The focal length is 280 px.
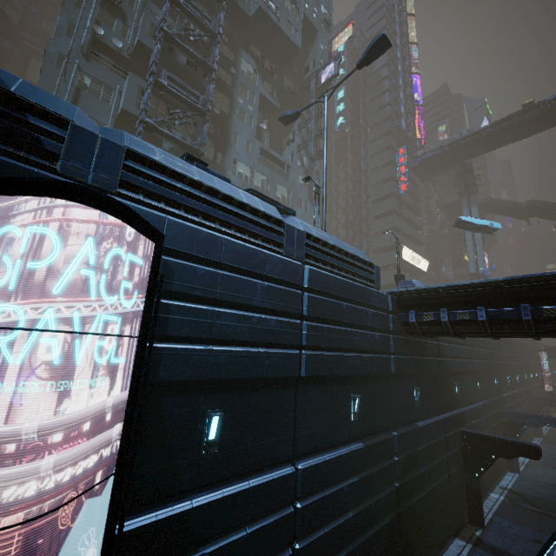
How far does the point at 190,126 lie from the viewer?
2209 centimetres

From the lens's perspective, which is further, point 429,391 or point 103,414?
point 429,391

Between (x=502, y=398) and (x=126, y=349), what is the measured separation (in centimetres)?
3313

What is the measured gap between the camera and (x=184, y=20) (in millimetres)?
23766

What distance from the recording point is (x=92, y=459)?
4926 mm

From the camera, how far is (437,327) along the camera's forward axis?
40.6 ft

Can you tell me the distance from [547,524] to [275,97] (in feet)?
138

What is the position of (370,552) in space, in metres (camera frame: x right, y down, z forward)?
(3.17, 9.38, 9.52)

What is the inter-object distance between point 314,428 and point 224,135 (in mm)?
25855

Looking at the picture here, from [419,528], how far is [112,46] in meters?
34.3

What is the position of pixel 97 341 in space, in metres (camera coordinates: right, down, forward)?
(-3.29, 1.16, 5.07)

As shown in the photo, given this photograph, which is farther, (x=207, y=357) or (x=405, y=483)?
(x=405, y=483)

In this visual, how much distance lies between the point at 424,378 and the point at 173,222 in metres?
15.1

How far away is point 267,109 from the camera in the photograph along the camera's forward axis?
3256 cm

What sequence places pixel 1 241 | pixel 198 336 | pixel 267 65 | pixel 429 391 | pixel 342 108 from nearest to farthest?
pixel 1 241 < pixel 198 336 < pixel 429 391 < pixel 267 65 < pixel 342 108

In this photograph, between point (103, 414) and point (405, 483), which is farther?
point (405, 483)

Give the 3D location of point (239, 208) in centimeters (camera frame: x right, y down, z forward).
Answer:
(-115, -205, 825)

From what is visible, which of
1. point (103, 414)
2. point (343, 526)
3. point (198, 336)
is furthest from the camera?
point (343, 526)

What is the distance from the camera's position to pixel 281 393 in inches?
318

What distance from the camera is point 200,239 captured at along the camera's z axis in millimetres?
6762

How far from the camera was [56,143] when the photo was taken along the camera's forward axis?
534 cm

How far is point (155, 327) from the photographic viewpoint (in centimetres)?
566

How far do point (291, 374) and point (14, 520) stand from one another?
597 centimetres
